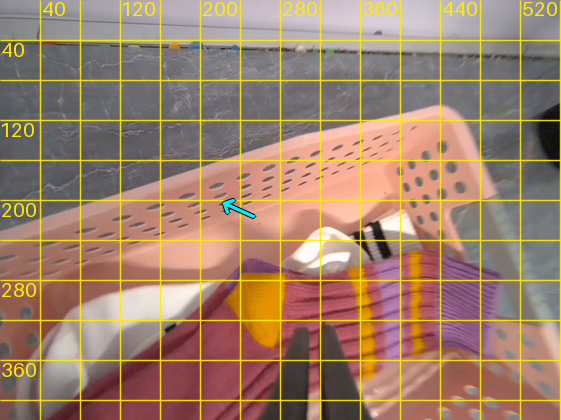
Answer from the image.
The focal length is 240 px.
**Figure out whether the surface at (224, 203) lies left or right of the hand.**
Left

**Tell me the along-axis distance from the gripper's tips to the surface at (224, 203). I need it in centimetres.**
Approximately 8.0 centimeters

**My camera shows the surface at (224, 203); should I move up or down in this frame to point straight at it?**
Up

